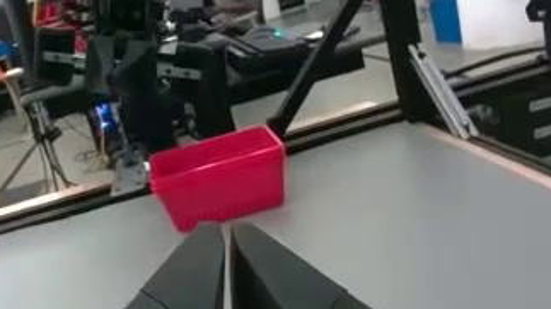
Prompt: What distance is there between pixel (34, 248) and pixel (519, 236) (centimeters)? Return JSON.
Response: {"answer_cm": 44.2}

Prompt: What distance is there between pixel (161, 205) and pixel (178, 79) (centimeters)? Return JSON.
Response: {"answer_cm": 24.1}

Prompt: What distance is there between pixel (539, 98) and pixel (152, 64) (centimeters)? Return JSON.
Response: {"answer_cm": 55.3}

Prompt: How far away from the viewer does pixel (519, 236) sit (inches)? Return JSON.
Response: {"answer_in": 16.4}

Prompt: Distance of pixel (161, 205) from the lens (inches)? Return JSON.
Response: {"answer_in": 22.8}

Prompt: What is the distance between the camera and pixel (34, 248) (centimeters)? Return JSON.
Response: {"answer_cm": 55.1}

